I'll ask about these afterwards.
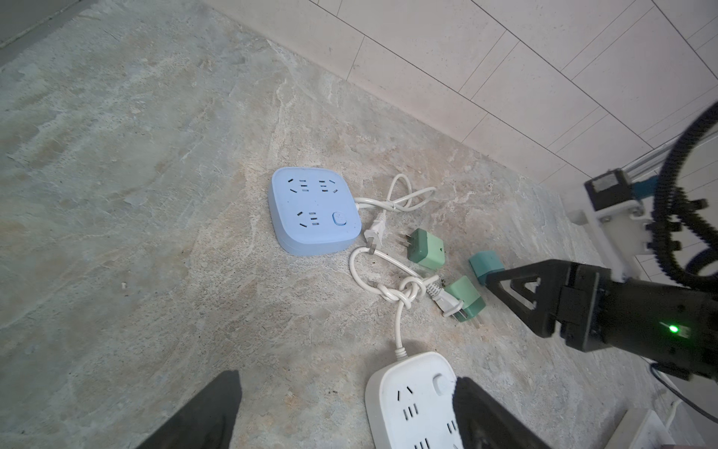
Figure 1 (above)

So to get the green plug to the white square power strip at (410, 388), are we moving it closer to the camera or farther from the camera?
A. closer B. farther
A.
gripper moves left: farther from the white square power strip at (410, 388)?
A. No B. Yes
B.
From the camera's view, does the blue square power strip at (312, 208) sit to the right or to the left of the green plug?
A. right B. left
B.
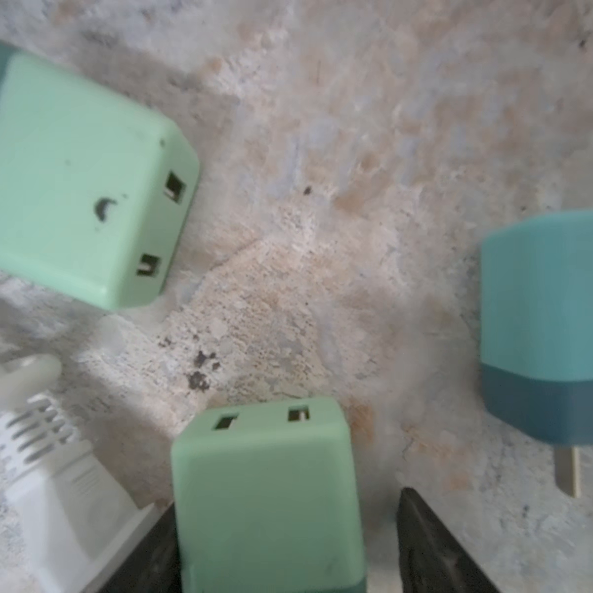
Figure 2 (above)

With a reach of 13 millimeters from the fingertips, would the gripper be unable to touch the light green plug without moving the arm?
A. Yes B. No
A.
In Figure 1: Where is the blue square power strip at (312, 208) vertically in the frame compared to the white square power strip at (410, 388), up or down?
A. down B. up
B.
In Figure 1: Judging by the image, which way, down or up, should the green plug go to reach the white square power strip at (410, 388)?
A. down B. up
A.
